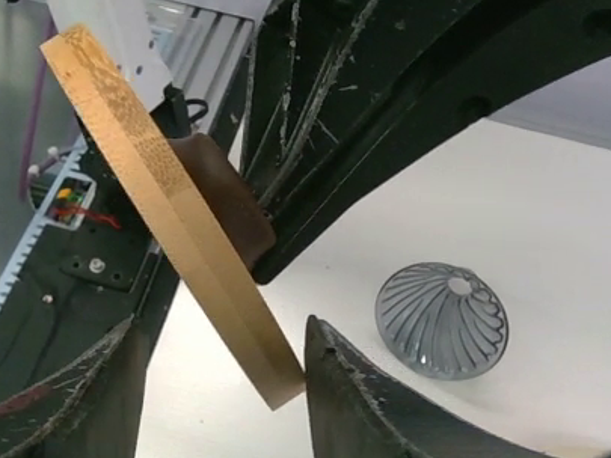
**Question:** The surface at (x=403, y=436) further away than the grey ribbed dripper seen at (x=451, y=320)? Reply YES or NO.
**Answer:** NO

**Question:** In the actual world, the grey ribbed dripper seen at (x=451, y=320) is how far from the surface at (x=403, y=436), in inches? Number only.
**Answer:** 19.1

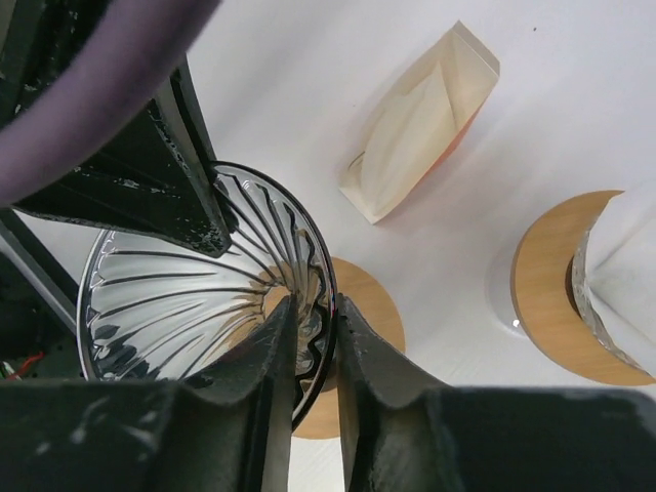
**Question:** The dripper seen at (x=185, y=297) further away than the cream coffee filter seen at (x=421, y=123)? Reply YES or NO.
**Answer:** NO

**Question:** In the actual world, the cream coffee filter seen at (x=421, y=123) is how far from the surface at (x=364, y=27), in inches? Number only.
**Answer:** 7.6

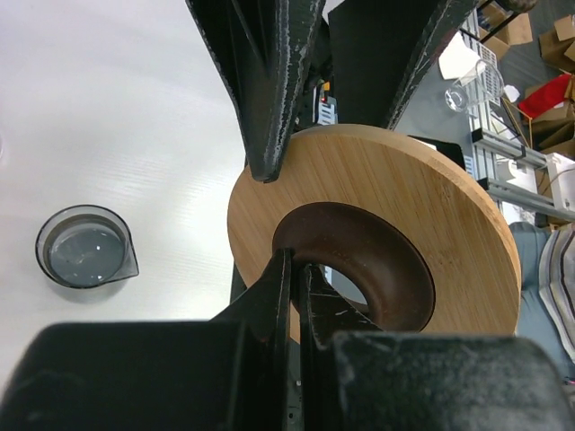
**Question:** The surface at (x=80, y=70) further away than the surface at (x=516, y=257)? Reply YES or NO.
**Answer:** YES

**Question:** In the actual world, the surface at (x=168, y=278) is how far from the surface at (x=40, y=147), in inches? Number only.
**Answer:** 8.4

